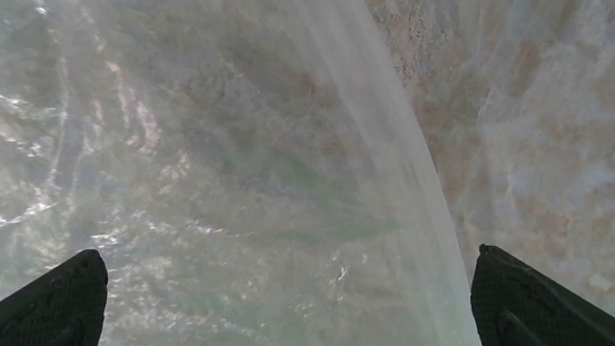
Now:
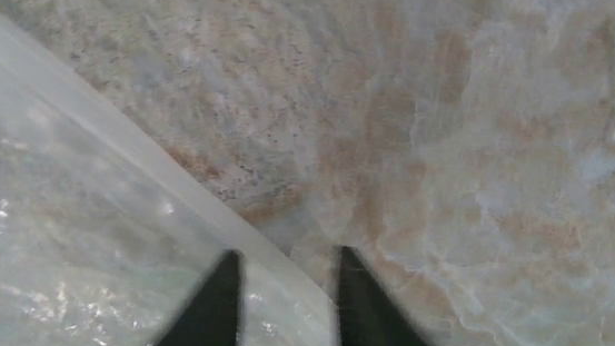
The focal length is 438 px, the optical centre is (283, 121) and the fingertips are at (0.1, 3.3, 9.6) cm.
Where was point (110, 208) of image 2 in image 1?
[239, 110]
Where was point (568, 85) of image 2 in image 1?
[599, 107]
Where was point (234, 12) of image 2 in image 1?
out of view
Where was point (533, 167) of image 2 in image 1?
[554, 163]
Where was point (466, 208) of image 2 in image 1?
[498, 183]
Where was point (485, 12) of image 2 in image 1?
[560, 35]
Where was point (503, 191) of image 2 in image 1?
[528, 177]
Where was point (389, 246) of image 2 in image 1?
[434, 198]
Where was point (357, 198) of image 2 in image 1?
[426, 152]
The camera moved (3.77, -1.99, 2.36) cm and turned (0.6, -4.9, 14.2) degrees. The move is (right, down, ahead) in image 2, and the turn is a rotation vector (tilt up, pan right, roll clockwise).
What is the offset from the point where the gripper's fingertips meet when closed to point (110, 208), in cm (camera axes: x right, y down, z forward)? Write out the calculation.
Match in image 1: (239, 110)
Lens distortion: small
With the camera's turn undone = (239, 110) rotated by (-0.6, 4.9, -14.2) degrees = (275, 121)
Parallax in x = 275 - 110 = 165 px
Pixels from centre = 275 - 283 = -8 px
Depth = (focal length * move right - pixels from centre * move ahead) / parallax = (438 * 3.77 - (-8) * 2.36) / 165 = (1651.26 - (-18.88)) / 165 = 1670.14 / 165 = 10.1 cm
Right of the camera = (x - centre x) * depth / focal length = (110 - 283) * 10.1 / 438 = -4.0 cm
Down from the camera = (y - centre y) * depth / focal length = (208 - 121) * 10.1 / 438 = 2.0 cm
From the fingertips = (right, down, depth) - fingertips = (-4.0, 2.0, 10.1) - (0.1, 3.3, 9.6) = (-4.1, -1.3, 0.5) cm
Would the fingertips close on that exact spot? maybe
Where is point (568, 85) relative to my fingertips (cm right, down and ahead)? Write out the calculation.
Match in image 1: (599, 107)
Lens distortion: small
With the camera's turn undone = (599, 107) rotated by (-0.6, 4.9, -14.2) degrees = (645, 24)
Parallax in x = 645 - 568 = 77 px
Pixels from centre = 645 - 283 = 362 px
Depth = (focal length * move right - pixels from centre * move ahead) / parallax = (438 * 3.77 - 362 * 2.36) / 77 = (1651.26 - 854.32) / 77 = 796.94 / 77 = 10.3 cm
Right of the camera = (x - centre x) * depth / focal length = (568 - 283) * 10.3 / 438 = 6.7 cm
Down from the camera = (y - centre y) * depth / focal length = (85 - 121) * 10.3 / 438 = -0.8 cm
From the fingertips = (right, down, depth) - fingertips = (6.7, -0.8, 10.3) - (0.1, 3.3, 9.6) = (6.6, -4.1, 0.7) cm
Would the fingertips close on that exact spot? no
